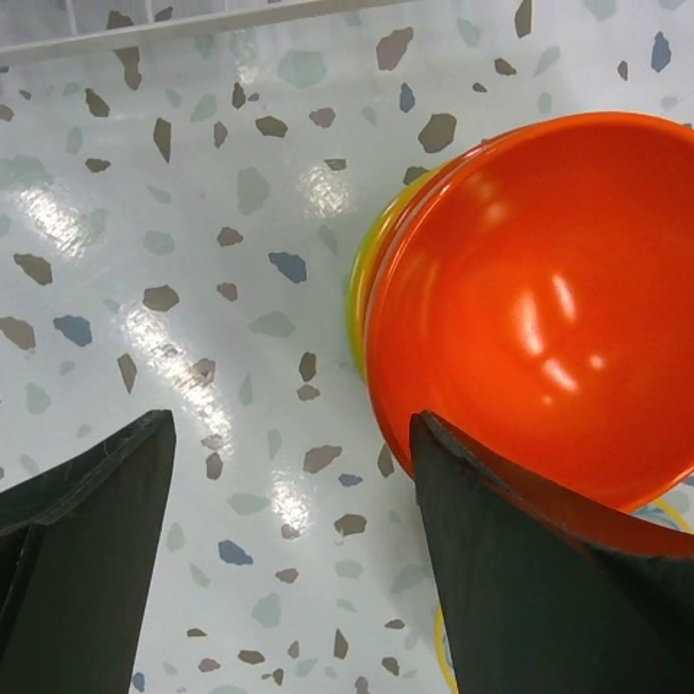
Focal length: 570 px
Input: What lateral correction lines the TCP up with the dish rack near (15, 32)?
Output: Left: 11.6 centimetres
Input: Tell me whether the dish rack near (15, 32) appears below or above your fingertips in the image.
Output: Above
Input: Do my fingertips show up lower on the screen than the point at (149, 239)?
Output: Yes
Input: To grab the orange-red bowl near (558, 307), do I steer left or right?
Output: Right
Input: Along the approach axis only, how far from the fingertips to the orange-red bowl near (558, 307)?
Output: 5.0 centimetres
